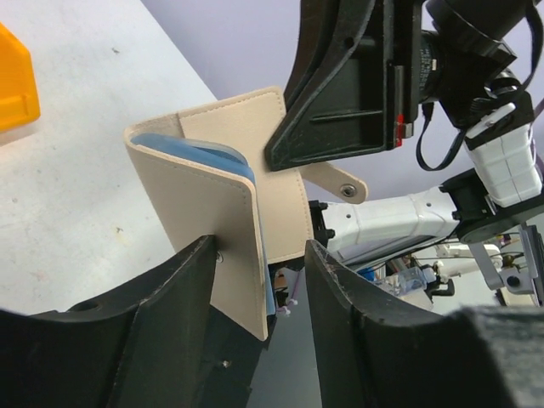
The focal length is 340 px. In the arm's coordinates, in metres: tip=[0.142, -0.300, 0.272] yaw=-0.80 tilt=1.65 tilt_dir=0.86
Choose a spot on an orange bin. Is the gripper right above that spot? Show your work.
Orange bin: at (19, 105)
Spot straight below the gripper: (22, 374)
Offset right in the image ≈ -0.130 m
Offset up in the image ≈ 0.200 m
Image right, in the arm's axes = (cos(yaw), sin(yaw)) = (cos(-0.80), sin(-0.80)) = (0.697, -0.717)
Image up, in the arm's axes = (-sin(yaw), cos(yaw)) = (0.717, 0.697)
Move = offset right × image right + offset up × image up = -0.130 × (0.697, -0.717) + 0.200 × (0.717, 0.697) = (0.053, 0.233) m
Target = tip + move = (0.142, -0.300) + (0.053, 0.233) = (0.195, -0.067) m
Distance to move = √(0.053² + 0.233²) = 0.239 m
Lined up (within 0.02 m)? 0.239 ≥ 0.02, so no
